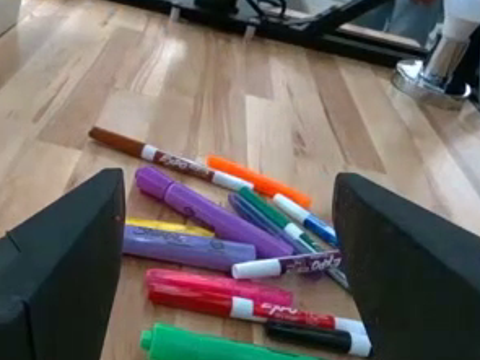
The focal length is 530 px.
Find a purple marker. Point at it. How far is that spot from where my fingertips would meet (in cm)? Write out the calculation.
Where the fingertips would meet: pixel (240, 199), depth ≈ 11.0 cm
Purple marker: pixel (183, 199), depth ≈ 36.1 cm
Ahead = object depth − fingertip depth = 36.1 − 11.0 = 25.1 cm
Right of the fingertips ≈ -1.6 cm
Down from the fingertips ≈ 4.4 cm
Distance = √(ahead² + right² + down²) = √(25.1² + (-1.6)² + 4.4²) = 25.5 cm
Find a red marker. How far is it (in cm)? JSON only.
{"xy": [197, 300], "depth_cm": 28.8}
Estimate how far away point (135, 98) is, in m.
0.505
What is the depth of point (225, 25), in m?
0.739
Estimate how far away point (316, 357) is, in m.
0.283
